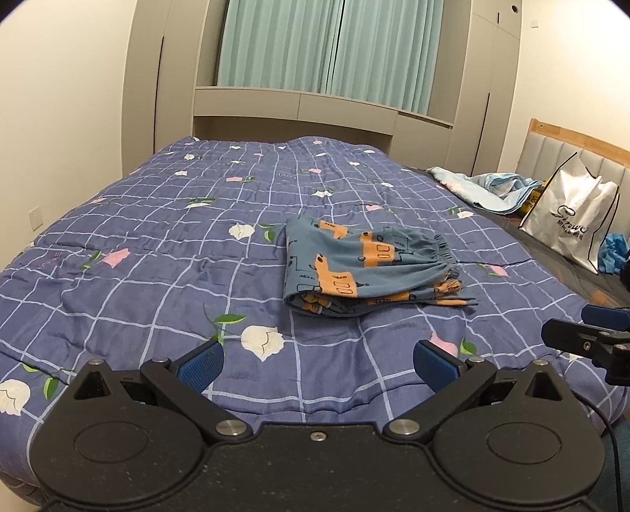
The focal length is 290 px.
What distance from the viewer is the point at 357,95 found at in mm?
2072

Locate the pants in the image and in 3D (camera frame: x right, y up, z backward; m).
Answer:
(366,272), at (0.052, 0.000, -0.317)

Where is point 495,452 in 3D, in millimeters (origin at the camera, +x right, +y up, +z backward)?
(37, -38, -45)

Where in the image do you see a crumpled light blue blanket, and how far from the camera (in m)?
[488, 189], 1.177 m

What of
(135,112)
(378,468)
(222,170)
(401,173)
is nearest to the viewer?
(378,468)

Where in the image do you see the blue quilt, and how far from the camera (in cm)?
(158, 276), 30.7 cm

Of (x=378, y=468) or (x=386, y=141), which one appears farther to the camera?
(x=386, y=141)

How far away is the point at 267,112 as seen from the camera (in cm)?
168.8

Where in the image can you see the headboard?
(567,146)

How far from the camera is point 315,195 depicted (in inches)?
25.95

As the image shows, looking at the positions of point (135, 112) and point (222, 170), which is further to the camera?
point (135, 112)

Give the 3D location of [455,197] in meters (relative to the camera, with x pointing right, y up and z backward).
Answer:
(0.375, 0.205, -0.731)

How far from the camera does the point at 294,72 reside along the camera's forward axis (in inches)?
75.80

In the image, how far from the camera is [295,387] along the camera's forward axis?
0.704ft

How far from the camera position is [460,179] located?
1.290 metres

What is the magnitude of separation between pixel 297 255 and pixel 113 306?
0.206 meters

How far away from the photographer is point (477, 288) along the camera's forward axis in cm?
37.0

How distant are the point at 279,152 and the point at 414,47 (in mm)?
1857

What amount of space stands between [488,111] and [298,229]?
2.319 m

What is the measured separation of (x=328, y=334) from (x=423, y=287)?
0.382ft

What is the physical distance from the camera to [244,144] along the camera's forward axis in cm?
124.3

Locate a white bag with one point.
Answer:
[571,225]
